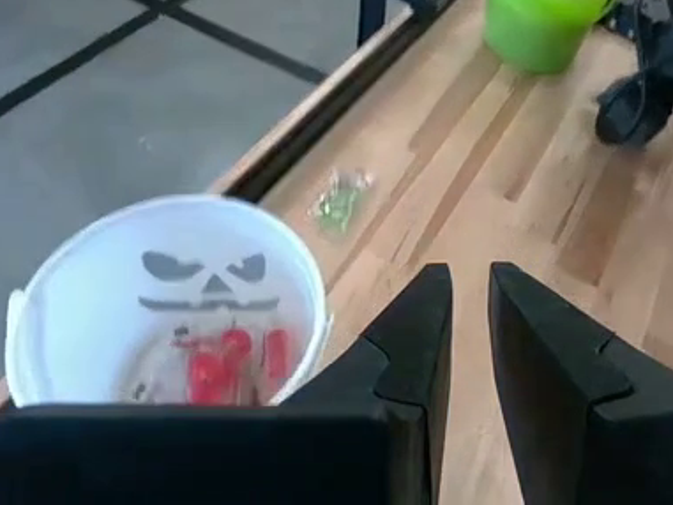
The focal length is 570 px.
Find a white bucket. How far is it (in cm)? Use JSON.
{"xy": [181, 258], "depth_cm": 35.5}
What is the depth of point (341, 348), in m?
0.402
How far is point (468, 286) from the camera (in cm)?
44.6
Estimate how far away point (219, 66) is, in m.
1.904
